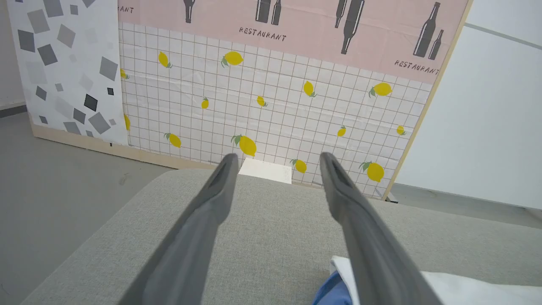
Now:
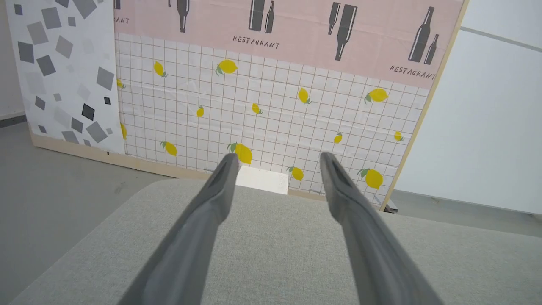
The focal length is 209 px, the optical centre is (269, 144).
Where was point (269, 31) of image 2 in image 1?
[276, 23]
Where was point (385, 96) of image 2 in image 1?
[390, 90]
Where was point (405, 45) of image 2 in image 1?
[410, 40]
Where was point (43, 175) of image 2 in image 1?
[46, 166]
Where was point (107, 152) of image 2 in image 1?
[110, 143]
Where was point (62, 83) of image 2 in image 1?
[64, 73]
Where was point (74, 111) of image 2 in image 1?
[76, 101]
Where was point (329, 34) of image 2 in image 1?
[336, 27]
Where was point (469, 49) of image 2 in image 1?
[472, 45]
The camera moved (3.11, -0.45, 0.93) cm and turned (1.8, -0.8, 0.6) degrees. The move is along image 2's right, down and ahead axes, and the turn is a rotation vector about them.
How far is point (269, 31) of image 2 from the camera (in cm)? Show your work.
In image 1: (276, 23)
Lens distortion: small
Corrected for the turn = (276, 23) rotated by (-1.8, 0.8, -0.6) degrees = (278, 31)
Disparity in x = 278 - 269 = 9 px, too small to triangulate
Estimated depth ≈ 75.8 cm
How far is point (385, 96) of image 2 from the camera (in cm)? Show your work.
In image 1: (390, 90)
Lens distortion: small
Corrected for the turn = (390, 90) rotated by (-1.8, 0.8, -0.6) degrees = (392, 95)
Disparity in x = 392 - 385 = 7 px, too small to triangulate
Estimated depth ≈ 80.1 cm
